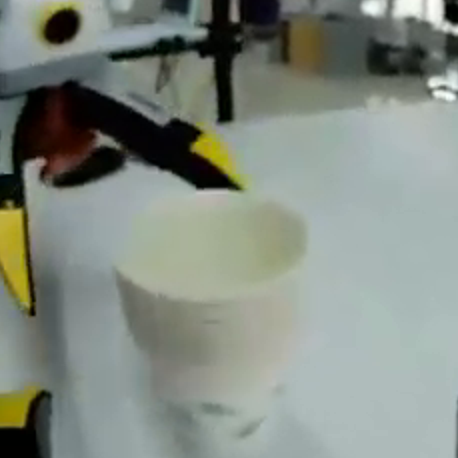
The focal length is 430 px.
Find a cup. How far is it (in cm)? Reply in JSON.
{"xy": [213, 257], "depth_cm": 17.1}
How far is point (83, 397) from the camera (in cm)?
21.3
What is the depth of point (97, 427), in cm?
19.6
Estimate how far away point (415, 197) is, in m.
0.432
